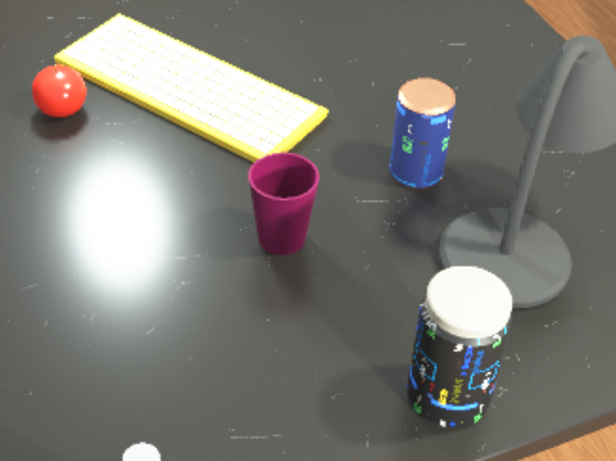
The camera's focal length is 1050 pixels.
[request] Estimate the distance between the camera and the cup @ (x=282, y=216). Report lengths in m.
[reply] 1.12 m
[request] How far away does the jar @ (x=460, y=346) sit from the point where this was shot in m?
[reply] 0.93 m
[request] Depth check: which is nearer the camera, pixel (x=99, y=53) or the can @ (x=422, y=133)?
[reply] the can @ (x=422, y=133)
